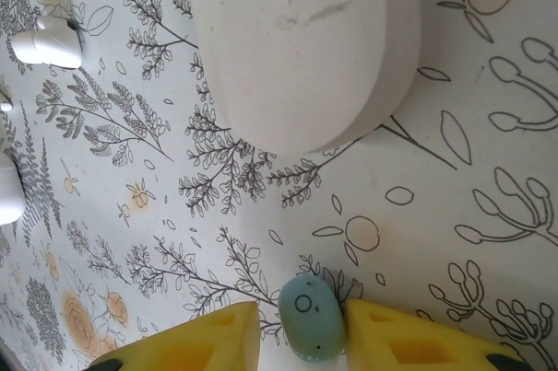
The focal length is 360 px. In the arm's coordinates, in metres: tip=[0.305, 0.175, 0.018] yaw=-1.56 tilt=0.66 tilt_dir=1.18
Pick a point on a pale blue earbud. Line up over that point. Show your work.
Pale blue earbud: at (313, 320)
Going straight down, the gripper lands at: (302, 318)
Gap right in the picture: about 0.005 m
Gap up in the picture: about 0.002 m
Picture right, in the arm's axes = (cos(yaw), sin(yaw)) = (cos(-1.56), sin(-1.56)) = (0.011, -1.000)
Picture up, in the arm's axes = (-sin(yaw), cos(yaw)) = (1.000, 0.011)
Move = gap right * picture right + gap up * picture up = 0.005 * (0.011, -1.000) + 0.002 * (1.000, 0.011) = (0.002, -0.005) m
New position = tip + move = (0.305, 0.175) + (0.002, -0.005) = (0.307, 0.170) m
Length of the move = sqrt(0.002^2 + (-0.005)^2) = 0.005 m
Lined up already (within 0.02 m)? 0.005 < 0.02, so yes
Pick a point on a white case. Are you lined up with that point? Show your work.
White case: at (295, 43)
Going straight down, the gripper lands at: (302, 318)
Gap right in the picture: about 0.013 m
Gap up in the picture: about 0.063 m
Picture right, in the arm's axes = (cos(yaw), sin(yaw)) = (cos(-1.56), sin(-1.56)) = (0.011, -1.000)
Picture up, in the arm's axes = (-sin(yaw), cos(yaw)) = (1.000, 0.011)
Move = gap right * picture right + gap up * picture up = 0.013 * (0.011, -1.000) + 0.063 * (1.000, 0.011) = (0.063, -0.012) m
New position = tip + move = (0.305, 0.175) + (0.063, -0.012) = (0.368, 0.163) m
Length of the move = sqrt(0.063^2 + (-0.012)^2) = 0.064 m
Lined up (within 0.02 m)? 0.064 >= 0.02, so no
